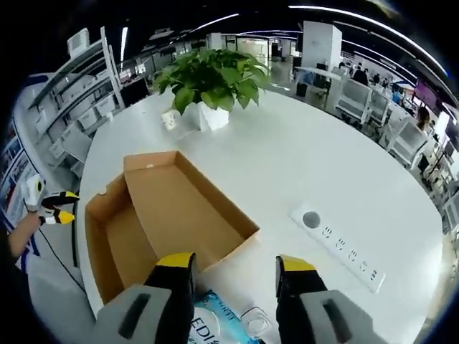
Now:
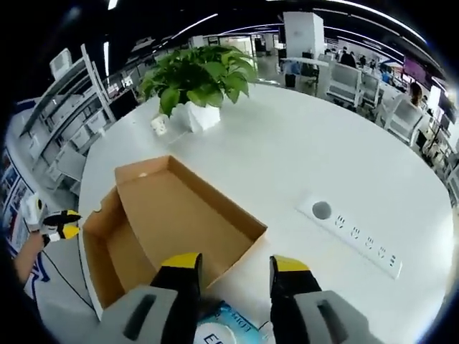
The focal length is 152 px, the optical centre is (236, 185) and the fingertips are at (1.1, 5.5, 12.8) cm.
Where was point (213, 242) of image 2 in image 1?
[208, 236]
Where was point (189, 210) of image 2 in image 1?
[191, 204]
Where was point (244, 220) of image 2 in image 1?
[239, 219]
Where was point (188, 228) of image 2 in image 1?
[188, 220]
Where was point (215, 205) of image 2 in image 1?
[214, 203]
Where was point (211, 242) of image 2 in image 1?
[206, 236]
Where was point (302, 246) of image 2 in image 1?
[289, 249]
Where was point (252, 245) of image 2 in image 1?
[243, 242]
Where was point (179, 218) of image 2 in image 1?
[181, 210]
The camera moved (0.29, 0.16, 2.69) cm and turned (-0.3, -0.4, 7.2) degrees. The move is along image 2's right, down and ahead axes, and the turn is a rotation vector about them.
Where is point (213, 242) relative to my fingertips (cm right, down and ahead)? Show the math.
Match in image 1: (208, 236)
Lens distortion: small
Corrected for the turn = (208, 236) rotated by (0.3, 0.4, -7.2) degrees = (216, 238)
Shift in y = 238 - 242 = -4 px, too small to triangulate
Estimated depth ≈ 22.6 cm
Right of the camera ≈ -3.6 cm
Down from the camera ≈ 9.0 cm
From the fingertips = (right, down, depth) - fingertips = (-3.6, 9.0, 22.6) - (1.1, 5.5, 12.8) = (-4.7, 3.5, 9.8) cm
If I closed now, would that point be between the fingertips? no
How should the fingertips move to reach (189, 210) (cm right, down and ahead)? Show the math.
Match in image 1: (191, 204)
Lens distortion: small
Corrected for the turn = (191, 204) rotated by (0.3, 0.4, -7.2) degrees = (195, 209)
Shift in x = 195 - 189 = 6 px, too small to triangulate
Estimated depth ≈ 27.3 cm
Right of the camera ≈ -8.7 cm
Down from the camera ≈ 4.7 cm
From the fingertips = (right, down, depth) - fingertips = (-8.7, 4.7, 27.3) - (1.1, 5.5, 12.8) = (-9.8, -0.8, 14.5) cm
If I closed now, would that point be between the fingertips? no
